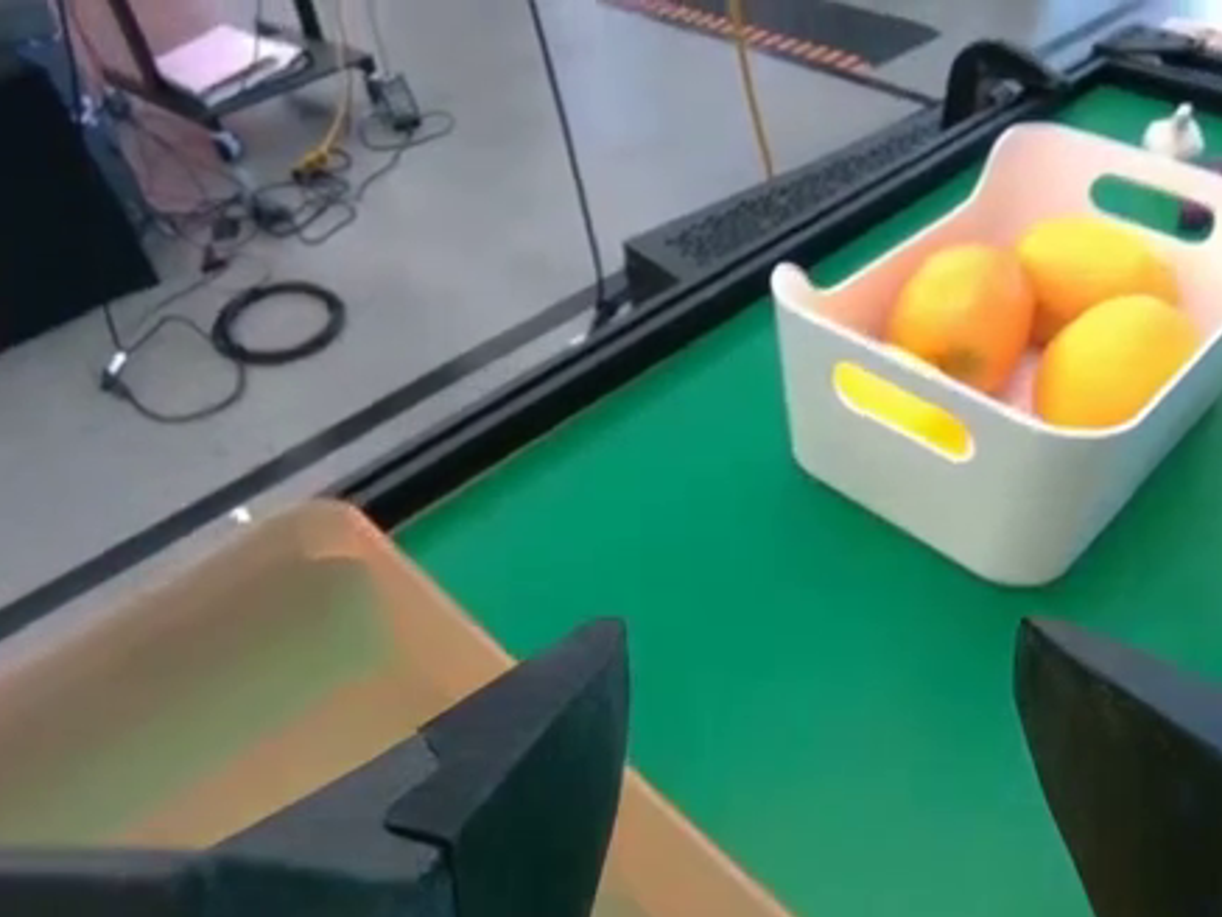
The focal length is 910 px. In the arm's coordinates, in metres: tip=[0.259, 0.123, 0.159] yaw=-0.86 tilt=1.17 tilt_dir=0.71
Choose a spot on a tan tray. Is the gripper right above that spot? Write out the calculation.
Tan tray: pixel (278, 666)
Spot straight below the gripper: below the picture
Offset right in the picture ≈ -0.153 m
Offset up in the picture ≈ 0.107 m
Picture right, in the arm's axes = (cos(yaw), sin(yaw)) = (cos(-0.86), sin(-0.86)) = (0.652, -0.758)
Picture up, in the arm's axes = (-sin(yaw), cos(yaw)) = (0.758, 0.652)
Move = offset right · picture right + offset up · picture up = -0.153 · (0.652, -0.758) + 0.107 · (0.758, 0.652) = (-0.019, 0.186) m
Goal = tip + move = (0.259, 0.123) + (-0.019, 0.186) = (0.240, 0.309) m
Length of the move = √((-0.019)² + 0.186²) = 0.187 m
Lined up (within 0.02 m)? 0.187 ≥ 0.02, so no
